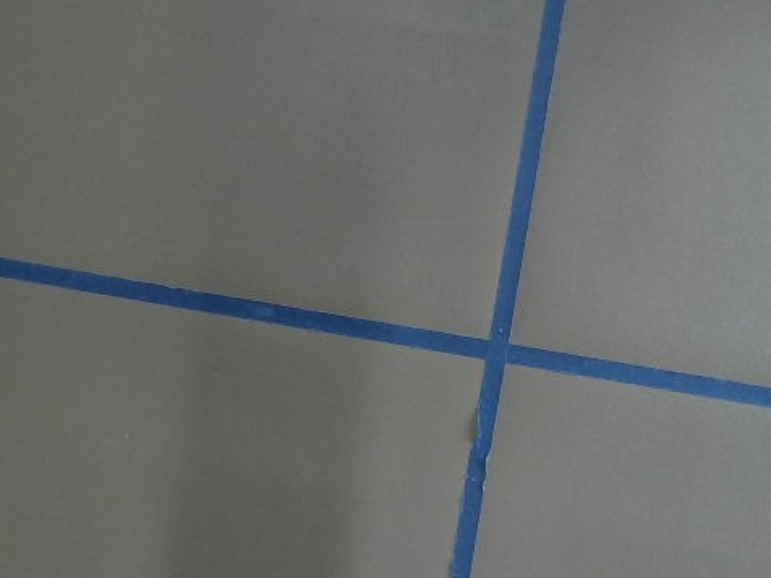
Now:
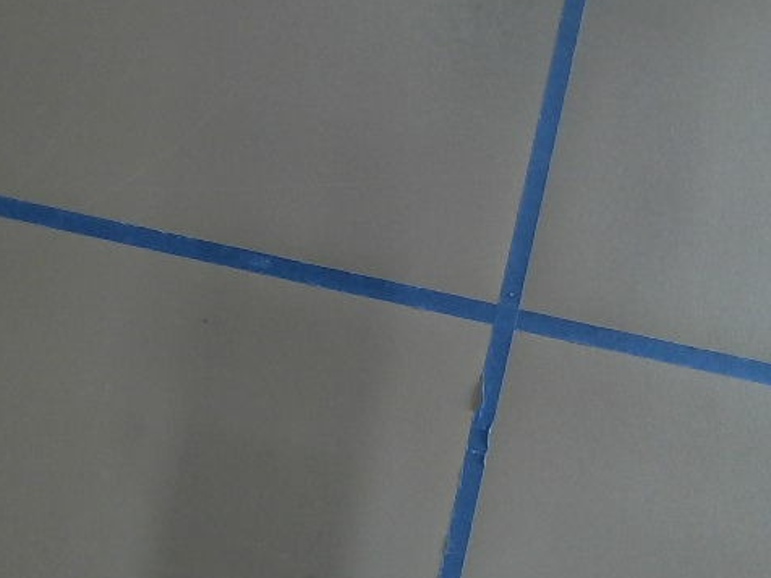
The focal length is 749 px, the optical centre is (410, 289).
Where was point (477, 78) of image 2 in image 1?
[459, 128]
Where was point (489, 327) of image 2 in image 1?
[482, 362]
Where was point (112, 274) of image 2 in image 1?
[125, 329]
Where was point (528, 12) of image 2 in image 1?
[505, 62]
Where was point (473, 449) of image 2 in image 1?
[472, 477]
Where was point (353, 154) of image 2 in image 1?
[347, 205]
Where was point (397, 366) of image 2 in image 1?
[397, 403]
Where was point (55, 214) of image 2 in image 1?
[69, 275]
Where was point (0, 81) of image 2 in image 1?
[9, 152]
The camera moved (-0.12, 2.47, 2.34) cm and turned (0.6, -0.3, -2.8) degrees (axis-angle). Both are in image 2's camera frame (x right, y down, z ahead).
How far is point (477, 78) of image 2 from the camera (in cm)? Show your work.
In image 1: (459, 128)
Lens distortion: small
Without the rotation = (459, 128) rotated by (-0.6, 0.3, 2.8) degrees = (470, 139)
Disparity in y = 139 - 78 = 61 px
Pixels from centre = 139 - 289 = -150 px
Depth = (focal length * move down - pixels from centre * move ahead) / disparity = (749 * 2.47 - (-150) * 2.34) / 61 = (1850.03 - (-351)) / 61 = 2201.03 / 61 = 36.1 cm
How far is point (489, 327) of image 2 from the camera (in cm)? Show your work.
In image 1: (482, 362)
Lens distortion: small
Without the rotation = (482, 362) rotated by (-0.6, 0.3, 2.8) degrees = (482, 373)
Disparity in y = 373 - 327 = 46 px
Pixels from centre = 373 - 289 = 84 px
Depth = (focal length * move down - pixels from centre * move ahead) / disparity = (749 * 2.47 - 84 * 2.34) / 46 = (1850.03 - 196.56) / 46 = 1653.47 / 46 = 35.9 cm
